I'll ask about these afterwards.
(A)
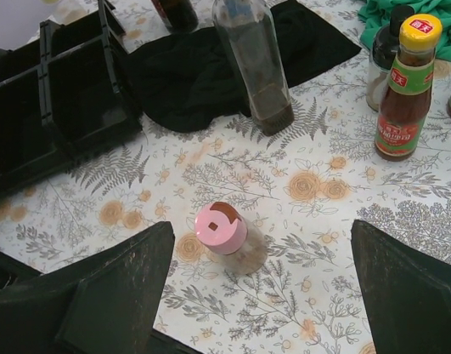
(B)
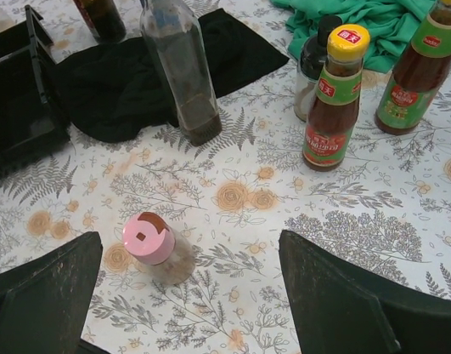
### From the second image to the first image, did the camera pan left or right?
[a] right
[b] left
b

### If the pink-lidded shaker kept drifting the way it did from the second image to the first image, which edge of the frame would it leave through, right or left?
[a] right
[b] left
a

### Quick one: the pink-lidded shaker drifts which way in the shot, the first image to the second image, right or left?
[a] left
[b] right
a

